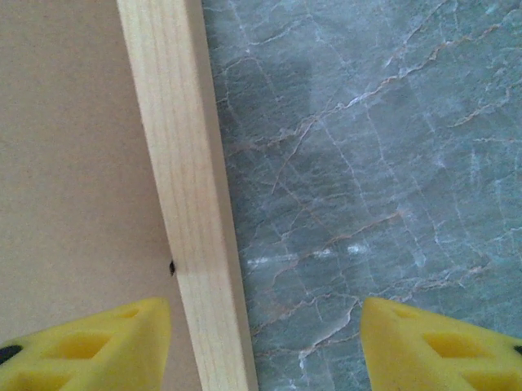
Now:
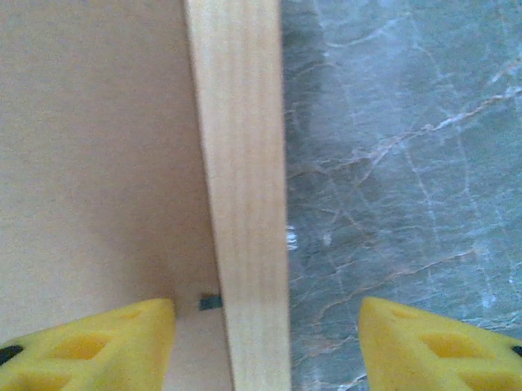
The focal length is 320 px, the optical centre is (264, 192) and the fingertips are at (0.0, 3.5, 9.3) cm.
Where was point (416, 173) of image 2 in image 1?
[337, 146]
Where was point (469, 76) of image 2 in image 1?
[367, 62]
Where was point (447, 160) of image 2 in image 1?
[361, 133]
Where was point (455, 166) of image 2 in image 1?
[369, 138]
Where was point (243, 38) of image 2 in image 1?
[164, 35]
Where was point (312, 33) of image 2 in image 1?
[235, 35]
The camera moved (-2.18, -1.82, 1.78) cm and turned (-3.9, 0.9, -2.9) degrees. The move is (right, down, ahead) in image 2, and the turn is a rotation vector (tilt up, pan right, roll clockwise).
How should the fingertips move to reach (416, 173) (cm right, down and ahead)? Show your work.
Same point in image 1: (337, 146)
Lens distortion: small
Without the rotation = (337, 146) rotated by (3.9, -0.9, 2.9) degrees = (335, 127)
Shift in x = 335 - 416 = -81 px
Pixels from centre = 335 - 264 = 71 px
Depth = (focal length * move right - pixels from centre * move ahead) / shift = (320 * (-2.18) - 71 * 1.78) / (-81) = (-697.6 - 126.38) / (-81) = -823.98 / (-81) = 10.2 cm
Right of the camera = (x - centre x) * depth / focal length = (416 - 264) * 10.2 / 320 = 4.8 cm
Down from the camera = (y - centre y) * depth / focal length = (173 - 192) * 10.2 / 320 = -0.6 cm
From the fingertips = (right, down, depth) - fingertips = (4.8, -0.6, 10.2) - (0.0, 3.5, 9.3) = (4.8, -4.1, 0.9) cm
If I closed now, would that point be between the fingertips? no
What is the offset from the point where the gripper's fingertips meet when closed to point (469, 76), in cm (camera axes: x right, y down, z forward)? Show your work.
Same point in image 1: (367, 62)
Lens distortion: small
Without the rotation = (367, 62) rotated by (3.9, -0.9, 2.9) degrees = (372, 42)
Shift in x = 372 - 469 = -97 px
Pixels from centre = 372 - 264 = 108 px
Depth = (focal length * move right - pixels from centre * move ahead) / shift = (320 * (-2.18) - 108 * 1.78) / (-97) = (-697.6 - 192.24) / (-97) = -889.84 / (-97) = 9.2 cm
Right of the camera = (x - centre x) * depth / focal length = (469 - 264) * 9.2 / 320 = 5.9 cm
Down from the camera = (y - centre y) * depth / focal length = (76 - 192) * 9.2 / 320 = -3.3 cm
From the fingertips = (right, down, depth) - fingertips = (5.9, -3.3, 9.2) - (0.0, 3.5, 9.3) = (5.9, -6.8, -0.1) cm
If I closed now, would that point be between the fingertips? no
